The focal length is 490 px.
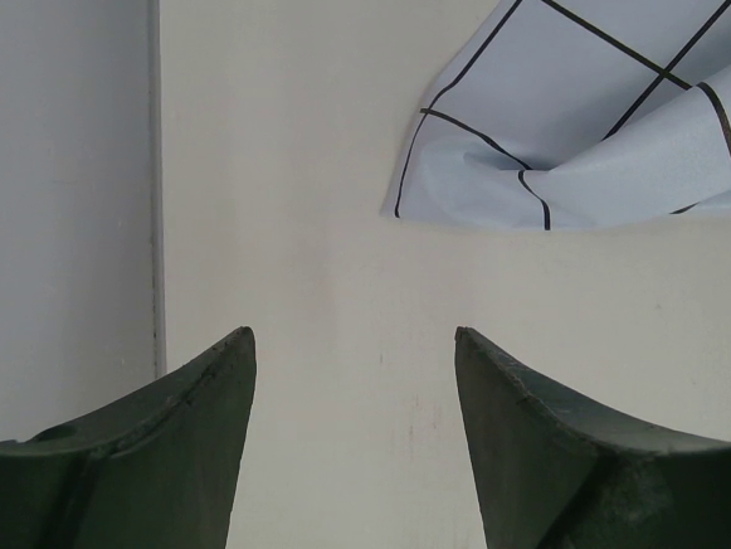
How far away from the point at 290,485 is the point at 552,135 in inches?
10.50

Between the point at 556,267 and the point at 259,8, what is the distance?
0.26m

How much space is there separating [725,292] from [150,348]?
426 mm

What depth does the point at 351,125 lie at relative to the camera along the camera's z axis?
1.000 feet

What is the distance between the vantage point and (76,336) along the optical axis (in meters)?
0.38

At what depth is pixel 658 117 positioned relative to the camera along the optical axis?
20.7cm

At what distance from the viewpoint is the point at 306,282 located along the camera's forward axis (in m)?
0.32

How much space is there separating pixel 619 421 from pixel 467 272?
7.65 inches

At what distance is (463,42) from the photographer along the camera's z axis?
0.27m

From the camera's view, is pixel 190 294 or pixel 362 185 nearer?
pixel 362 185

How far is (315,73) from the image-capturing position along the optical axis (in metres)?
0.32

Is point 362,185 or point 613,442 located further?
point 362,185

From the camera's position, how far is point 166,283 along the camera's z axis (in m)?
0.37

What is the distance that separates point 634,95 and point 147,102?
39.5 cm

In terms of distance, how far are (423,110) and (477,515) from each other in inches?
9.07

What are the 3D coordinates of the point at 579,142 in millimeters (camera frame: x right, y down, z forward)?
(108, -66, 247)

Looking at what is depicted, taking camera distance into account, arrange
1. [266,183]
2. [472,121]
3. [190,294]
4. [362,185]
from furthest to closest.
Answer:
[190,294] → [266,183] → [362,185] → [472,121]

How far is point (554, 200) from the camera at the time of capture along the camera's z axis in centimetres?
24.6

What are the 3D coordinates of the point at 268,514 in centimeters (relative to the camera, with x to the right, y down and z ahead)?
(-6.6, 16.3, 32.9)

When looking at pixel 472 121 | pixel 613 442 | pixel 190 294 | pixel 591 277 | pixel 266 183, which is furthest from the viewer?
pixel 190 294

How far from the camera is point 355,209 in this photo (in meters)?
0.30

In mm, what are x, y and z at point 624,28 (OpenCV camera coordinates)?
(126, -120, 239)
